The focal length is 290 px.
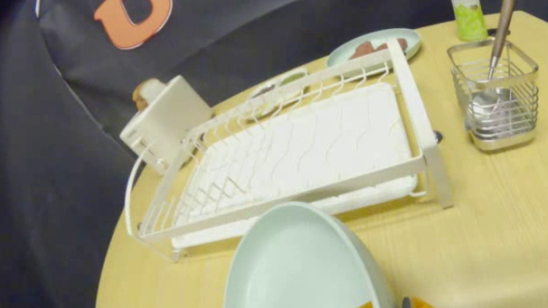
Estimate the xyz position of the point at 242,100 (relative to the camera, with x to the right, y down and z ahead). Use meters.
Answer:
(-0.092, -0.160, 0.770)

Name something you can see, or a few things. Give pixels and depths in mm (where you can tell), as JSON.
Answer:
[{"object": "plate", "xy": [293, 288], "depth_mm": 204}, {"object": "spoon", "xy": [496, 49]}]

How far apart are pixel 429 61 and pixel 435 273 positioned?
0.431 metres

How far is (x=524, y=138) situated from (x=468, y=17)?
33.4cm

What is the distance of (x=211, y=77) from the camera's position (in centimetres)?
87.7

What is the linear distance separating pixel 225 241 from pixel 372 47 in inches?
20.48

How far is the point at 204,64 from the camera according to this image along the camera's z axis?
2.786ft

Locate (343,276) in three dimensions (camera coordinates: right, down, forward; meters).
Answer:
(0.040, 0.090, 0.169)

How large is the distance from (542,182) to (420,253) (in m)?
0.139

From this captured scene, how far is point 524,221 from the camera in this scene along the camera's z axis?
0.163 m

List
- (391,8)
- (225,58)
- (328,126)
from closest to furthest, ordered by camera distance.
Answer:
(328,126), (391,8), (225,58)

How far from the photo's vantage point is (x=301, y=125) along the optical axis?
0.458 metres

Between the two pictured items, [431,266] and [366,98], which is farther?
[366,98]

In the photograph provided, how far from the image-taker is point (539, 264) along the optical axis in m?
0.130

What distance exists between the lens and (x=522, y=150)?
0.213 meters

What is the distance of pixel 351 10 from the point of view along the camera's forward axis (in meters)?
0.670

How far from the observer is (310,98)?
544 mm

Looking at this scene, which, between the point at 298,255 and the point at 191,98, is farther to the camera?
the point at 191,98
